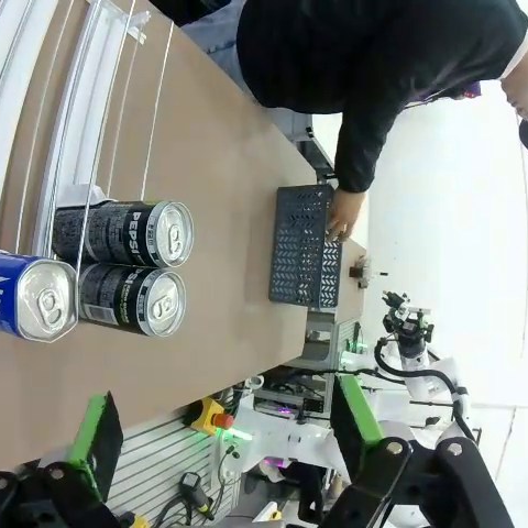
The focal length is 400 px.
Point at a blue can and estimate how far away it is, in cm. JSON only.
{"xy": [21, 296], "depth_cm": 20.8}
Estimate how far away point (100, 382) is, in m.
0.47
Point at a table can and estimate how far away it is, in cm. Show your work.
Position in the image: (128, 297)
Edge pixels: (128, 330), (135, 268)
Span in pixels = sqrt((135 - 128)^2 + (330 - 268)^2) = 62 px
True span ≈ 5.1 cm
Distance from the camera = focal length * true span / span in pixels = 400 * 5.1 / 62 = 32.9 cm
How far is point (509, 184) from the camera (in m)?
3.67
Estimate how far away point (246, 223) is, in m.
0.80
